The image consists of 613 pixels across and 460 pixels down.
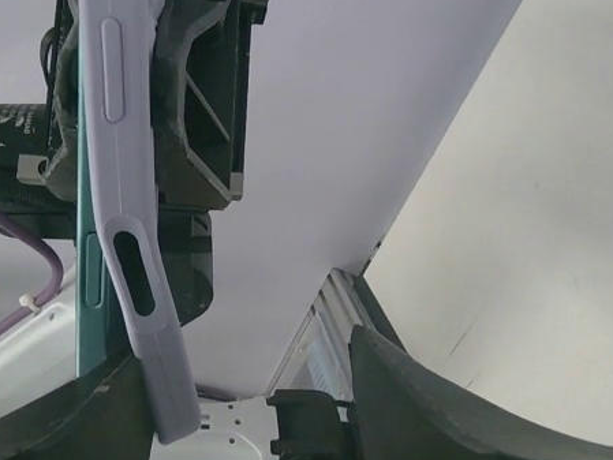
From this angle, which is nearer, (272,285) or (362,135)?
(362,135)

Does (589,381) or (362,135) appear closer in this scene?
(589,381)

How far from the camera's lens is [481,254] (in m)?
0.53

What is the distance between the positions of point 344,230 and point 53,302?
50.9 cm

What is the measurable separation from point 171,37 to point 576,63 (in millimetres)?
473

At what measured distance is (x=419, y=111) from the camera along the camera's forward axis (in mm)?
718

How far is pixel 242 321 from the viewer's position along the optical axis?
0.82 meters

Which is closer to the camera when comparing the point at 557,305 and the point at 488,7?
the point at 557,305

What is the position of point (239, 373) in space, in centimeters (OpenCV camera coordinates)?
(-11.2, 24.0, 87.2)

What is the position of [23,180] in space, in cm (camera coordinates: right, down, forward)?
(-14.0, -2.5, 25.6)

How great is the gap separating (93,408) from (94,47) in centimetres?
6.8

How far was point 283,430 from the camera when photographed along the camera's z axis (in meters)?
0.46

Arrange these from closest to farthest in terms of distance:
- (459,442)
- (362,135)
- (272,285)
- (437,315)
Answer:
(459,442) → (437,315) → (362,135) → (272,285)

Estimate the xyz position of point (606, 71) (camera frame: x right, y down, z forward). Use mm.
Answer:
(245, -128, 467)

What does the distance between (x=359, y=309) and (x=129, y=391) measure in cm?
61.6

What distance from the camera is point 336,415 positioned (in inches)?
19.31

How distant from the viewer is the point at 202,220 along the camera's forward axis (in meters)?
0.31

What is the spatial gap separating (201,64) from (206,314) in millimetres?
654

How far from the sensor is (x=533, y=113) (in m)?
0.53

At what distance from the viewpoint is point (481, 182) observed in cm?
56.4

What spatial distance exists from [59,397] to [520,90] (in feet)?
1.82

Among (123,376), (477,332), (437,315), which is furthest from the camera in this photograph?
(437,315)

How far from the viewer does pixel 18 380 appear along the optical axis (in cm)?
33.7
